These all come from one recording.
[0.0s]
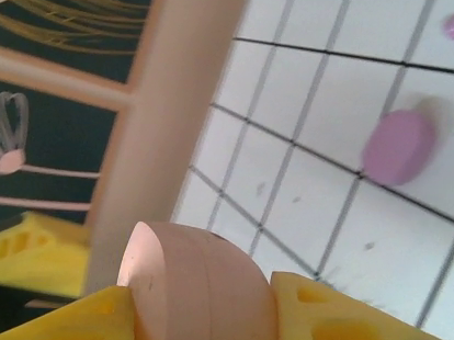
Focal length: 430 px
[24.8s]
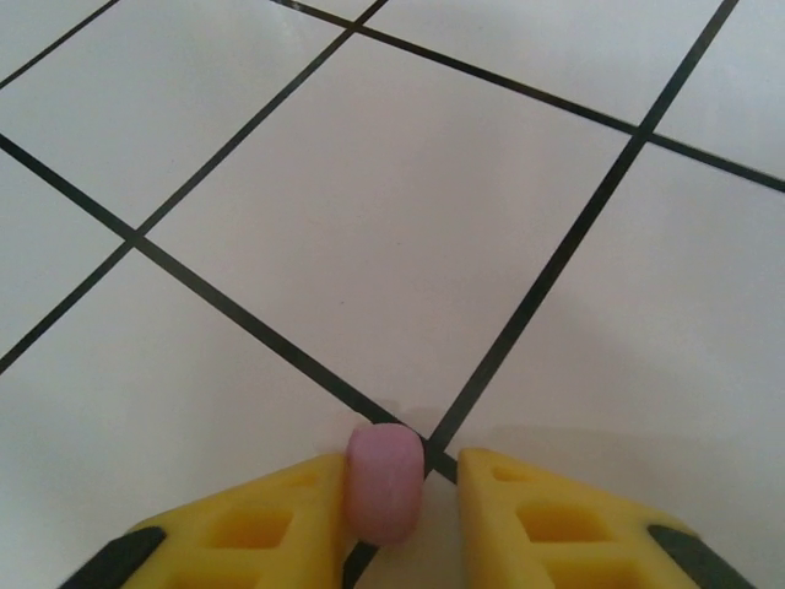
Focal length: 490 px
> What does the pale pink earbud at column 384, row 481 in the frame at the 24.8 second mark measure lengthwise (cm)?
2.2 cm
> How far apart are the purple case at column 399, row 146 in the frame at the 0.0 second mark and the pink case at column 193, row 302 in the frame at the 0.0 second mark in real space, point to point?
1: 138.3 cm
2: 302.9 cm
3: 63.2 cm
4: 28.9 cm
4
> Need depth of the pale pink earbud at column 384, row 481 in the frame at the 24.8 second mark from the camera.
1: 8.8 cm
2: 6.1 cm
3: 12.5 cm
1
